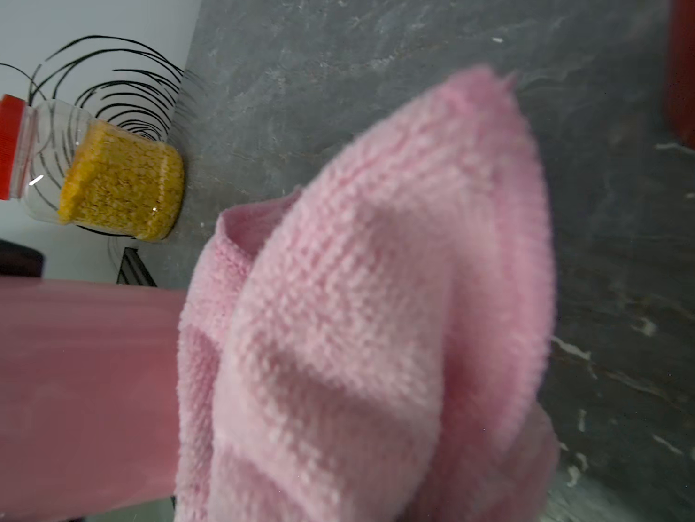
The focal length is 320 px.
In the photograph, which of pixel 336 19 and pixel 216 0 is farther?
pixel 216 0

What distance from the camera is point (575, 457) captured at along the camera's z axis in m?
0.135

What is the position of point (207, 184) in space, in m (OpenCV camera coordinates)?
(-0.174, -0.088, 0.365)

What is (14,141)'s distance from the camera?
0.896ft

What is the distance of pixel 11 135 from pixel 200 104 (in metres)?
0.216

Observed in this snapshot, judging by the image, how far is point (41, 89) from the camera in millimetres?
403

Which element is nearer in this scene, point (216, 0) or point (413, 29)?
point (413, 29)

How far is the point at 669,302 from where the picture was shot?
12.7 cm

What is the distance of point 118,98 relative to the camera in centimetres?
47.3

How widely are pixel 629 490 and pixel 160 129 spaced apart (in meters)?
0.666

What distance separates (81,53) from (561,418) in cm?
67.3

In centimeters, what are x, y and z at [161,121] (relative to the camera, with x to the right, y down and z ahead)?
(-34.0, -23.7, 52.4)

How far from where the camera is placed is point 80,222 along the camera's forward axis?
1.140 ft

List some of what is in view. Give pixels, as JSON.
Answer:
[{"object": "pink thermos", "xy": [17, 393]}, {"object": "pink cloth", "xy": [367, 320]}]

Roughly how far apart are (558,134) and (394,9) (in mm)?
139

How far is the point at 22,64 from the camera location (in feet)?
1.254

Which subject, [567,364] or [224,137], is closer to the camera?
[567,364]

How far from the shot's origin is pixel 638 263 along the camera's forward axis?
132mm
